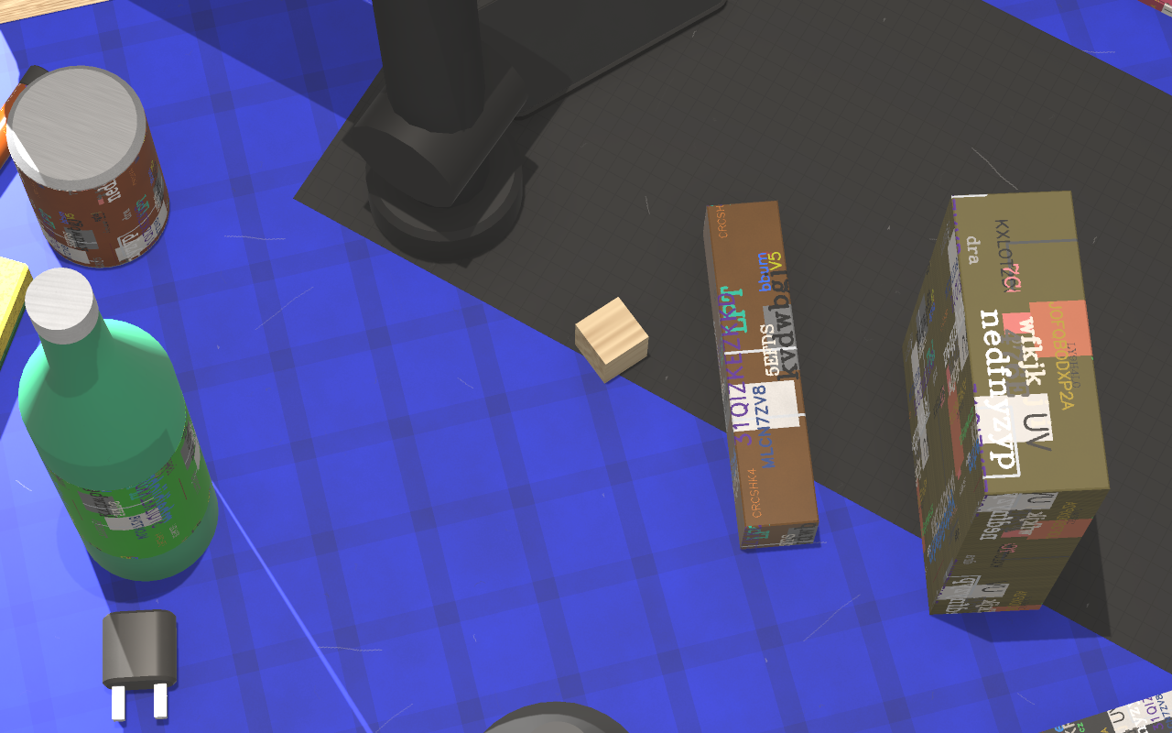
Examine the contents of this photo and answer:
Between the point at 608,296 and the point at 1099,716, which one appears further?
the point at 608,296

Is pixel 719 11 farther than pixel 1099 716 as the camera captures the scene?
Yes

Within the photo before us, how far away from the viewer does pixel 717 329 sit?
1531mm

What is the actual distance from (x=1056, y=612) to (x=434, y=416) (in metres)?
0.35

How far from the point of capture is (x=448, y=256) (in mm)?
1552

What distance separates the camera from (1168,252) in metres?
1.57

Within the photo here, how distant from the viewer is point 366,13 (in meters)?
1.62

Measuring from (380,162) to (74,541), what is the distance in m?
0.26

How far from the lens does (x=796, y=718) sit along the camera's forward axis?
146.9 centimetres

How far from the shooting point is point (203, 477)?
1.44 m

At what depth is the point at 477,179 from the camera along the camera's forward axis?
152.2 cm

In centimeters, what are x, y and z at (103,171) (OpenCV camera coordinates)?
(-25.4, -10.2, 145.8)

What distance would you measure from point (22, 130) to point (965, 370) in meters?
0.51

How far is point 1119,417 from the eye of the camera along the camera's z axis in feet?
5.03

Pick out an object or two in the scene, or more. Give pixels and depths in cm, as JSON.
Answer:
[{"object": "box", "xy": [1003, 403], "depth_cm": 132.1}]

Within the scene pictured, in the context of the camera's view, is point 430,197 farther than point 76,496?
Yes

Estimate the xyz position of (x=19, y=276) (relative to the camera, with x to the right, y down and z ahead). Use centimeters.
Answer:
(-31.2, -5.0, 152.7)

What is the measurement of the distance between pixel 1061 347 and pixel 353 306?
0.42m
